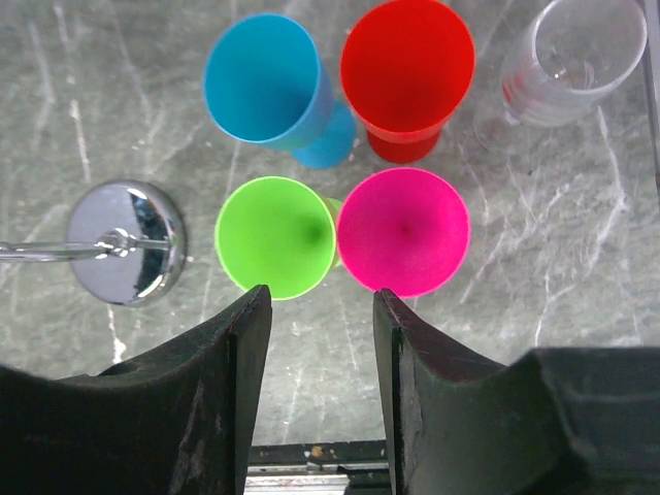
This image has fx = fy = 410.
If crop_x is updated from the red cup at pixel (406, 71)'s center x to the blue cup at pixel (269, 97)'s center x, does the crop move toward the right or left? Return JSON.
Answer:
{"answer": "left"}
Suppose the camera faces due south. Is the red cup at pixel (406, 71) on the east or west side of the blue cup at pixel (269, 97)? Return JSON.
Answer:
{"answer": "west"}
